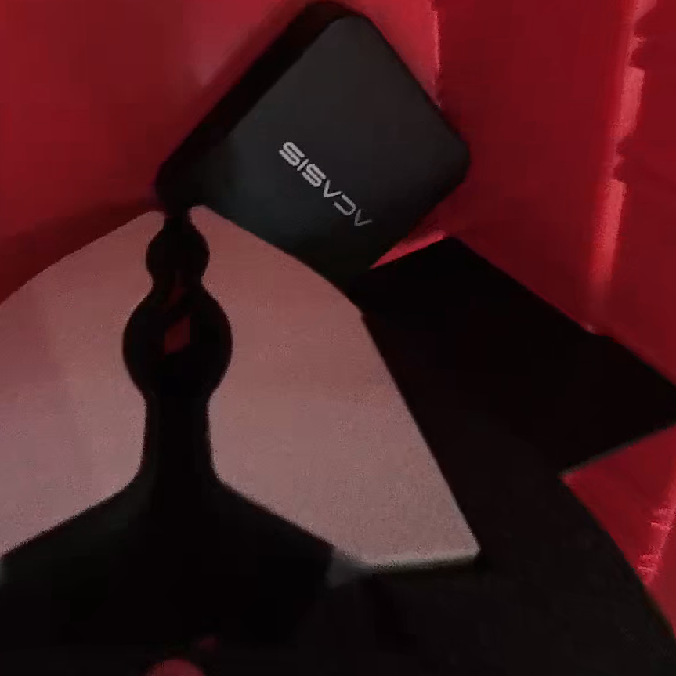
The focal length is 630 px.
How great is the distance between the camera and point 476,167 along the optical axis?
6.49 inches

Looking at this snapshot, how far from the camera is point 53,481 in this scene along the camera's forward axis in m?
0.067

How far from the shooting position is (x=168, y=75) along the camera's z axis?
128mm

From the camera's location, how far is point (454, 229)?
186 millimetres

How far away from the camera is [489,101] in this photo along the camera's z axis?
149mm

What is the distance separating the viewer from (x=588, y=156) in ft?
0.443

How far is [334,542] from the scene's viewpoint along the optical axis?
0.069m

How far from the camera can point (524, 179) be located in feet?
0.502
